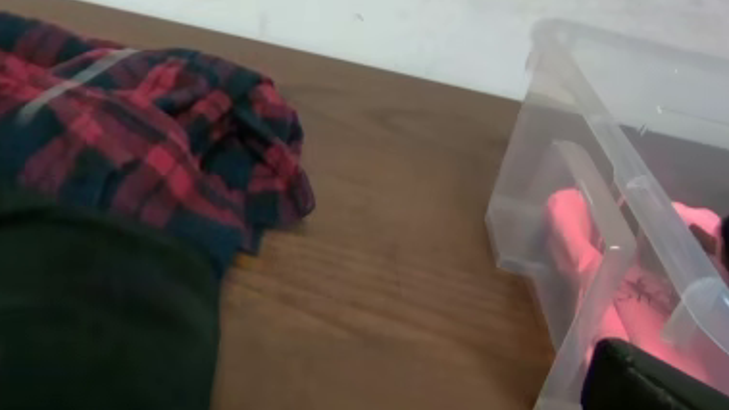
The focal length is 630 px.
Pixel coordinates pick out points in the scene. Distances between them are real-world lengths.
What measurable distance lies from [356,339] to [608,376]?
0.239m

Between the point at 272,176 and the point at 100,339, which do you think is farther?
the point at 272,176

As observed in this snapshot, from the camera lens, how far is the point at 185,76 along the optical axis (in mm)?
352

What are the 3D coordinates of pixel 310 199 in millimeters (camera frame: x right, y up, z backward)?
(-33, 4, -370)

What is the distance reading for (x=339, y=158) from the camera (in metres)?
0.456

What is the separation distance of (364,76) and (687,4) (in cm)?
29.1

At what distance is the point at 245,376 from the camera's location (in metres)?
0.285

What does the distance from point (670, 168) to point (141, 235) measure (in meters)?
0.327

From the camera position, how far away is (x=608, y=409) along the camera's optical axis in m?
0.092

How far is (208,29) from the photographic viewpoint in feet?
1.908

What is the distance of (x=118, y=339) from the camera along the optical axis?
0.222 metres

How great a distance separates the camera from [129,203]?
0.926ft

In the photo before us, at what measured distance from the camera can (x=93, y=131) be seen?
0.959ft

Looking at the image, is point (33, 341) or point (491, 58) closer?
point (33, 341)

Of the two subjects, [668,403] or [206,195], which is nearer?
[668,403]

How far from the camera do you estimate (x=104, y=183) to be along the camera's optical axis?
0.922 feet

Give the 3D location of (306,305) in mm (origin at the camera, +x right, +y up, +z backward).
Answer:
(-32, -52, -333)

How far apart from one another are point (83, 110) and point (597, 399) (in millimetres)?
282

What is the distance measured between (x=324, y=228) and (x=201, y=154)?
0.312ft

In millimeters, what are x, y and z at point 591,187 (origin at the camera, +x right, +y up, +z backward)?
(96, 8, -286)

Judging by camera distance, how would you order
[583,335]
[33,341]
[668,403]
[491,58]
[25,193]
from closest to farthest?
[668,403] → [33,341] → [25,193] → [583,335] → [491,58]

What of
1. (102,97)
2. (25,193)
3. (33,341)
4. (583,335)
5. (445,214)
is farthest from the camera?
(445,214)

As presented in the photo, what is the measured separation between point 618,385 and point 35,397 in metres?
0.171
